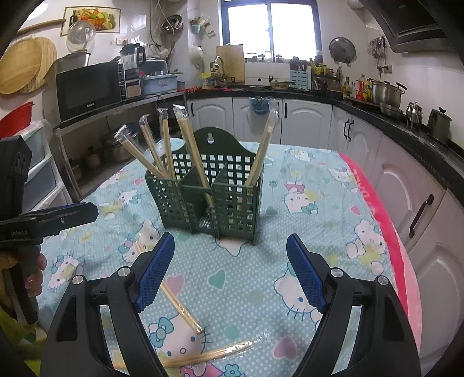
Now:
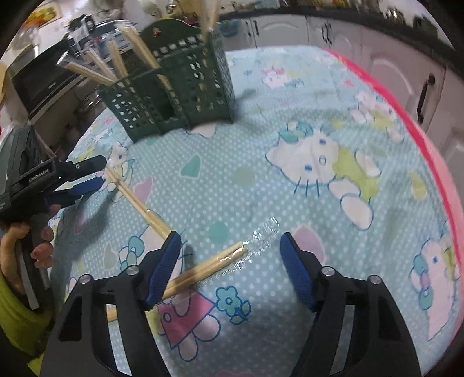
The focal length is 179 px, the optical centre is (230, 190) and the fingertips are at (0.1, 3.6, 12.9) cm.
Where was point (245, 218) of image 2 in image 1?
[251, 327]
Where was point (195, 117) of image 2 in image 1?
[225, 233]
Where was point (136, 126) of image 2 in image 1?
[171, 217]
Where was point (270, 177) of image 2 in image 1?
[273, 301]
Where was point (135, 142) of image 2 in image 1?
[166, 229]
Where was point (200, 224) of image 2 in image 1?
[220, 325]
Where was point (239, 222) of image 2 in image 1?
[247, 328]
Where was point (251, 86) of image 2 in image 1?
[274, 204]
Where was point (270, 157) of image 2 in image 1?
[276, 286]
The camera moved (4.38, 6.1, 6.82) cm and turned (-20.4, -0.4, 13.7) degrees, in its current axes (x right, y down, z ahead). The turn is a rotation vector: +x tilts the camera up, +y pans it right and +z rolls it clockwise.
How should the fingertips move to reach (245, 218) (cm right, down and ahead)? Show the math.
Match in image 1: (251, 327)
Lens distortion: too large to triangulate
Depth by eye ≈ 13.6 cm
Right of the camera = (x - centre x) · depth / focal length = (245 - 230) · 13.6 / 179 = 1.1 cm
Down from the camera = (y - centre y) · depth / focal length = (218 - 190) · 13.6 / 179 = 2.1 cm
Offset = (right, down, depth) - fingertips = (1.1, 2.1, 13.6) - (0.1, 3.6, 12.9) = (1.0, -1.5, 0.7) cm
Is that point where the fingertips would close? maybe
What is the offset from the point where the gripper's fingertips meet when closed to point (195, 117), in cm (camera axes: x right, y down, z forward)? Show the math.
Match in image 1: (225, 233)
Lens distortion: too large to triangulate
Depth by eye ≈ 21.8 cm
Right of the camera ≈ -4.6 cm
Down from the camera ≈ -9.5 cm
Offset = (right, down, depth) - fingertips = (-4.6, -9.5, 21.8) - (0.1, 3.6, 12.9) = (-4.7, -13.1, 8.9) cm
Is that point where the fingertips would close? no
